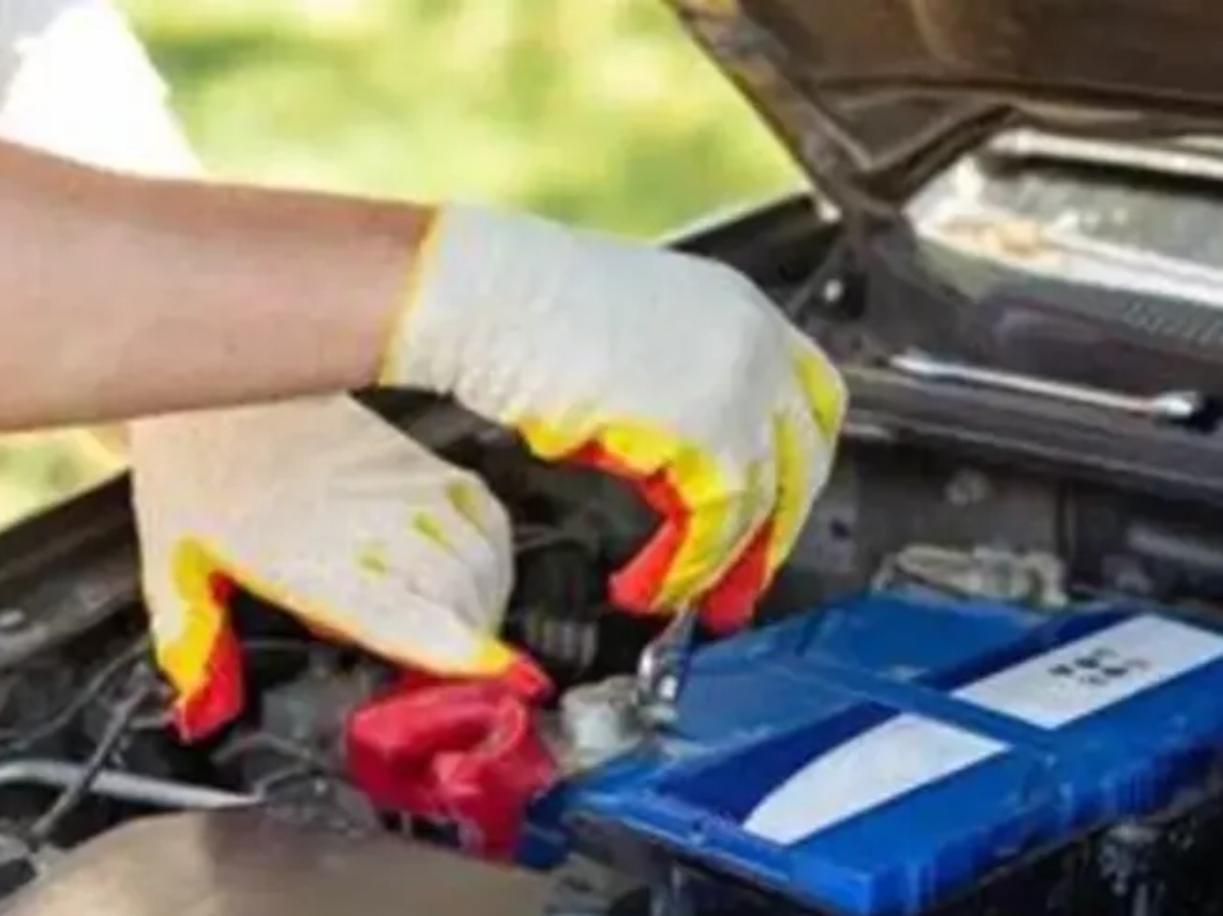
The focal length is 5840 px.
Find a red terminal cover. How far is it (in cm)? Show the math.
Position in the image: (455, 756)
Endpoints: (345, 724), (553, 783)
Span in the image = sqrt((553 - 345)**2 + (783 - 724)**2) = 216 px
Real span ~ 6.8 cm
Distance = focal length * real span / span in the image = 5840 * 6.8 / 216 = 183.9 cm
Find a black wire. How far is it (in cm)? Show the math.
Position in the image: (87, 769)
Endpoints: (34, 845), (144, 688)
Span in the image = sqrt((144 - 34)**2 + (845 - 688)**2) = 192 px
Real span ~ 6.2 cm
Distance = focal length * real span / span in the image = 5840 * 6.2 / 192 = 188.6 cm
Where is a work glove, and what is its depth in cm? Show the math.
Position in the image: (634, 391)
Endpoints: (428, 236), (805, 521)
Span in the image = sqrt((805 - 428)**2 + (521 - 236)**2) = 473 px
Real span ~ 14.7 cm
Distance = focal length * real span / span in the image = 5840 * 14.7 / 473 = 181.5 cm
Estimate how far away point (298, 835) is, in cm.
172.9
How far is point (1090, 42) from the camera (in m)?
2.124
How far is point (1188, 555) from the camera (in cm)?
202.1
